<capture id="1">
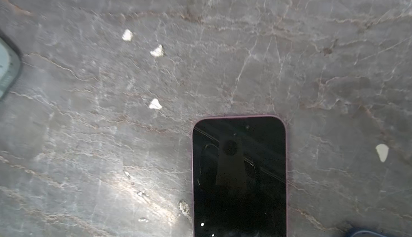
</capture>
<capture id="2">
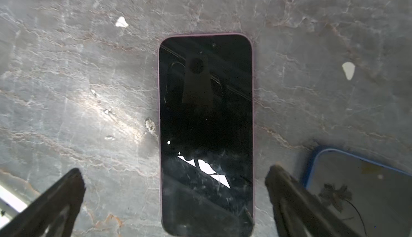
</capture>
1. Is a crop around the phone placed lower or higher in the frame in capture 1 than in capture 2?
lower
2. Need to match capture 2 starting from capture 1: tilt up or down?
down
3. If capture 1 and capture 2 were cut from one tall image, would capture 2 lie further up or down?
down
